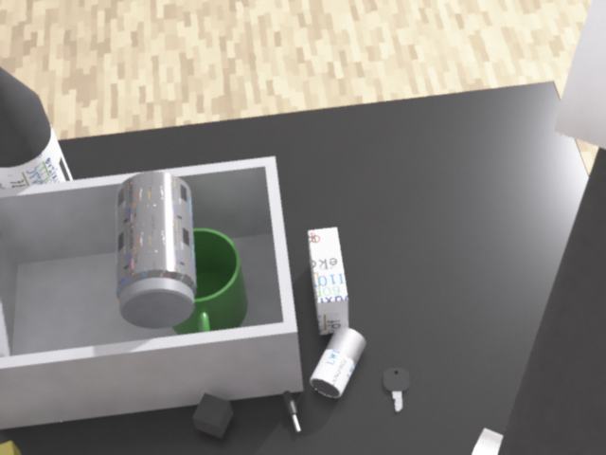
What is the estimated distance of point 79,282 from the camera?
3.333ft

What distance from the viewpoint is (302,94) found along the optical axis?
2.386m

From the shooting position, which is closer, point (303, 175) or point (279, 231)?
point (279, 231)

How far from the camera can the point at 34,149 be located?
0.918 meters

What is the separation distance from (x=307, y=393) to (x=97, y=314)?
0.238m

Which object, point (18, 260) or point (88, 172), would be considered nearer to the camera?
point (18, 260)

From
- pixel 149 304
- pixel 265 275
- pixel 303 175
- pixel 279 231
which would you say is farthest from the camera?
pixel 303 175

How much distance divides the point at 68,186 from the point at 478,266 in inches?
16.93

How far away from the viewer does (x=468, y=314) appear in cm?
97.6

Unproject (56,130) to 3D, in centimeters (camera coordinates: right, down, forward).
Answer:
(-60.9, -24.0, 235.5)

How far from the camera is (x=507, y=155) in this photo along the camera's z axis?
3.583 ft

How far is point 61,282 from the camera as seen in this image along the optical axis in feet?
3.338

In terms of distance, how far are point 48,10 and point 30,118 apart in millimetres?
1831

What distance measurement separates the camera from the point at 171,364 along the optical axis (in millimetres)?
860

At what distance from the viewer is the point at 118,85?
7.980 feet

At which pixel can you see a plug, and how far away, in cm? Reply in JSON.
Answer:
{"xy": [291, 409], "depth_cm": 91.4}

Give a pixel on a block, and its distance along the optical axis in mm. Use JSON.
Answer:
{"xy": [212, 415], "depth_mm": 895}

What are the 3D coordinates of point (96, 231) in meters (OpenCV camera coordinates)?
(-0.217, 0.004, 1.002)

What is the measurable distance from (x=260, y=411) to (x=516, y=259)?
1.037ft
